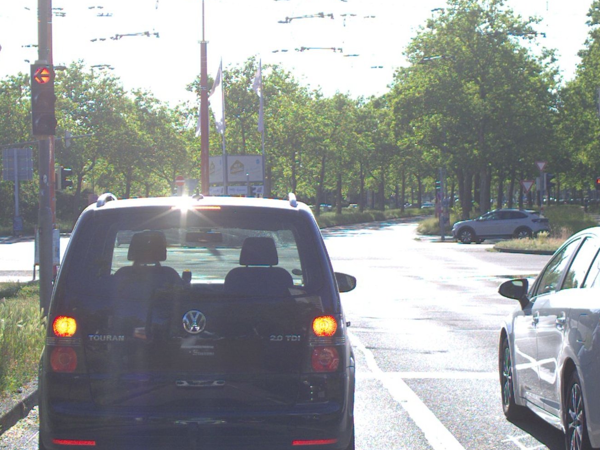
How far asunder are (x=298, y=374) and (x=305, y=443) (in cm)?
36

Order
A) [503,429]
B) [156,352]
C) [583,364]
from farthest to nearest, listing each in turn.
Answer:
[503,429]
[583,364]
[156,352]

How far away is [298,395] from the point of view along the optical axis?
7.96 metres

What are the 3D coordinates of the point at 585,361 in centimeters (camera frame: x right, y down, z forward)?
(163, 78, 903)

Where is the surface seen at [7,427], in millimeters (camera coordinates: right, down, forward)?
(-1965, 1352, 10488)

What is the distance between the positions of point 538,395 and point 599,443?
246 cm

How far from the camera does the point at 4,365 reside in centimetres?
1328

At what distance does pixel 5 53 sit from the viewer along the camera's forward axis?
14459mm

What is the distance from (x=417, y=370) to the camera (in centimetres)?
1561

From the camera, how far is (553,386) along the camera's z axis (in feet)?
33.6

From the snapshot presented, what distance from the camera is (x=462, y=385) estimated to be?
46.8 ft

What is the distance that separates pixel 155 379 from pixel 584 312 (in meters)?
2.72

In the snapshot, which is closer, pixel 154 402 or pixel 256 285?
pixel 154 402

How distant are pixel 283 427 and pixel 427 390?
6.10m

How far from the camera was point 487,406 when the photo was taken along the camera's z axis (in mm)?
12797

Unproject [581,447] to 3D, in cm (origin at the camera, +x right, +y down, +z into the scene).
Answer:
(164, 129, 923)

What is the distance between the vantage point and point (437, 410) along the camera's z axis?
12379mm

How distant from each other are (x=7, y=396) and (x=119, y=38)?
22.3m

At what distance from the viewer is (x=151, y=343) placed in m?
7.96

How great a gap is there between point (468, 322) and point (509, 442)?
12549 mm

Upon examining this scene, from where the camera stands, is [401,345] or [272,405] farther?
[401,345]

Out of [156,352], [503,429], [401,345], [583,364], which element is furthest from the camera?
[401,345]

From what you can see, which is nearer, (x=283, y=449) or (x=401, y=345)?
(x=283, y=449)
